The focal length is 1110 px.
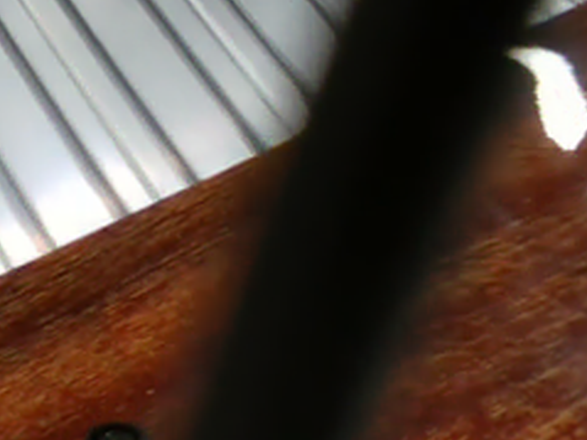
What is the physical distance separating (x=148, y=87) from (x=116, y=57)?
0.088ft

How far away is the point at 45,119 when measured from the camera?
0.56 m

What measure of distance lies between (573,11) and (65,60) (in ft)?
0.90

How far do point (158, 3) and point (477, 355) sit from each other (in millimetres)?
254

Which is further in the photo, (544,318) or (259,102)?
(259,102)

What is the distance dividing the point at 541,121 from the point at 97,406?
268 mm

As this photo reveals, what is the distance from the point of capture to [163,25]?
59.6 centimetres

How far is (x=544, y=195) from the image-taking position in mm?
559

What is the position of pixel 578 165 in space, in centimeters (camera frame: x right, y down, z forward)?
(13.7, -2.7, 57.0)

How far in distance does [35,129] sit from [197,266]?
0.12 metres

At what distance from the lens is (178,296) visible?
50.8 centimetres

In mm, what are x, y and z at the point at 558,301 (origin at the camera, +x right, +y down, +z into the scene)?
(118, 37, 529)

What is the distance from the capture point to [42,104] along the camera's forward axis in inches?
22.05

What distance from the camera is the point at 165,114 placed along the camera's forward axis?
1.854 ft

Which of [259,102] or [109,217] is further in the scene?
[259,102]

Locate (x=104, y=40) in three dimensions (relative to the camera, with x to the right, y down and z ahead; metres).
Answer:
(-0.101, -0.097, 0.587)

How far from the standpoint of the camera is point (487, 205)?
21.79 inches

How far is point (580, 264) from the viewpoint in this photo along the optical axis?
1.773ft

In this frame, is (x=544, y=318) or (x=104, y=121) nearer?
(x=544, y=318)

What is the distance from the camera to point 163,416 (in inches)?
18.76

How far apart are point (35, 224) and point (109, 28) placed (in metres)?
0.13
